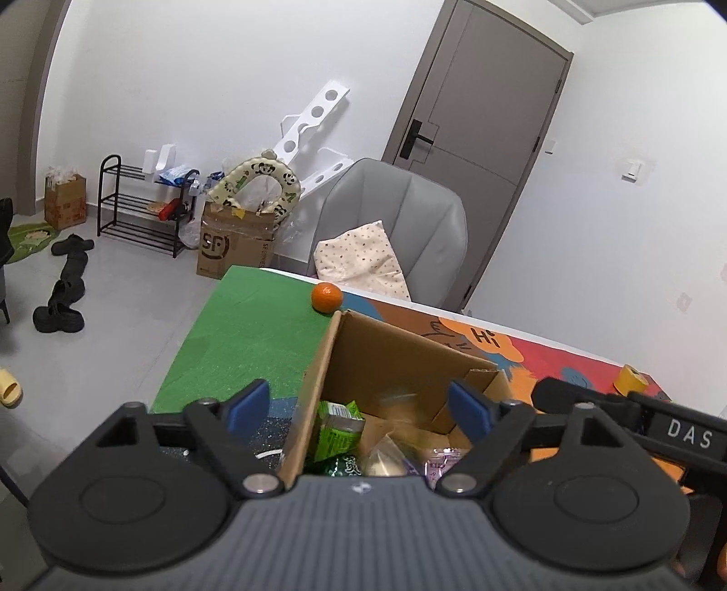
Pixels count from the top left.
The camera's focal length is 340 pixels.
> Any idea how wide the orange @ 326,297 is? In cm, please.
I'd say 4.2 centimeters.
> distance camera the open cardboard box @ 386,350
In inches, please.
Roughly 10.9 inches from the viewpoint.
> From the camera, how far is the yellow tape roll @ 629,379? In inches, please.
Roughly 21.4 inches.
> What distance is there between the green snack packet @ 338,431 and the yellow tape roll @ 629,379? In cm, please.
They're about 67.5 centimeters apart.
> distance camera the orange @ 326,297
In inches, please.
It's 17.4 inches away.
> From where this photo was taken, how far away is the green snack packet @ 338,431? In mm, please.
Estimated at 217 millimeters.
